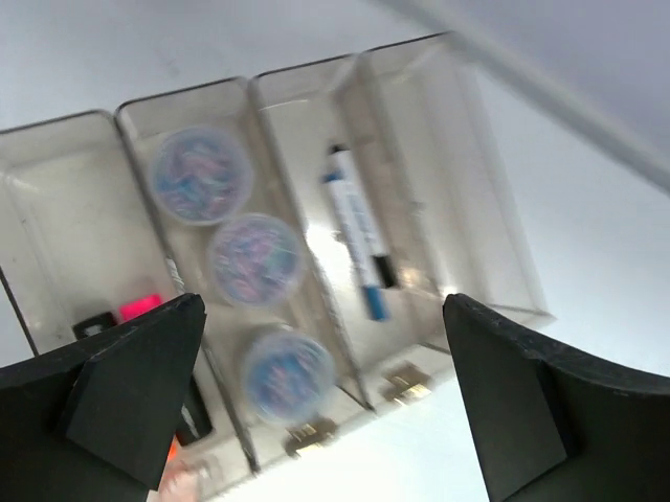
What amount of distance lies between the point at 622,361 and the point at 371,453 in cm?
29.2

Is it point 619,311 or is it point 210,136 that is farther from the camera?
point 619,311

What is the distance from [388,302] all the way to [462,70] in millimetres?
224

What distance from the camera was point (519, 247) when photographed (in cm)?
38.6

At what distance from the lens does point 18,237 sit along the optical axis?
10.04 inches

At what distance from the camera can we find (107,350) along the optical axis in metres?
0.092

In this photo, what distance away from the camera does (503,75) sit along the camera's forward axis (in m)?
0.390

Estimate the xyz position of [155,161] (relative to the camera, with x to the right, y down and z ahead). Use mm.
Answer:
(-108, -56, 241)

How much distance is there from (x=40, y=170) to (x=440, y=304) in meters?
0.311

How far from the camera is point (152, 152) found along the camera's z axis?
285mm

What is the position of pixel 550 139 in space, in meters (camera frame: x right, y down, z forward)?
(0.211, -0.117, 0.403)

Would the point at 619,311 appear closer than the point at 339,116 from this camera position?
No

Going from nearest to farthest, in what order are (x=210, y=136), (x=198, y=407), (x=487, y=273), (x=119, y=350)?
(x=119, y=350) → (x=210, y=136) → (x=198, y=407) → (x=487, y=273)

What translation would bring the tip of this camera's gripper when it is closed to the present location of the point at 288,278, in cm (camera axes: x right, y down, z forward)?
(-2.7, -0.2, 11.9)

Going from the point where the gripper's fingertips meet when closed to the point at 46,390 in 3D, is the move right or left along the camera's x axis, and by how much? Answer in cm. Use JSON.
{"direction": "left", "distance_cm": 4.6}

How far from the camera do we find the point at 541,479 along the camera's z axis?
81 millimetres

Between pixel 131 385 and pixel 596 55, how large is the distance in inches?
17.39

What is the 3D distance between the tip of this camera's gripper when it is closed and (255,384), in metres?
0.130

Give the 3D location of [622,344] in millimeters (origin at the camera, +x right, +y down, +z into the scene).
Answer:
(299, 92, 426)

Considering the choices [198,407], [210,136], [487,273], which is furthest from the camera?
[487,273]

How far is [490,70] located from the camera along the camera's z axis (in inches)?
15.18

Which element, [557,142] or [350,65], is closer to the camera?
[350,65]

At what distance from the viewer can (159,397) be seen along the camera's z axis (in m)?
0.116

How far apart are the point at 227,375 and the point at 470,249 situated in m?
0.230

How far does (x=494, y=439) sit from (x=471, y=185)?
0.298m

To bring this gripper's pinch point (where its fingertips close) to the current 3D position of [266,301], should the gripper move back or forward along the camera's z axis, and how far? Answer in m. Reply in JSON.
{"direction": "forward", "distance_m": 0.114}

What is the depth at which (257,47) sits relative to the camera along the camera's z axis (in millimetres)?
311
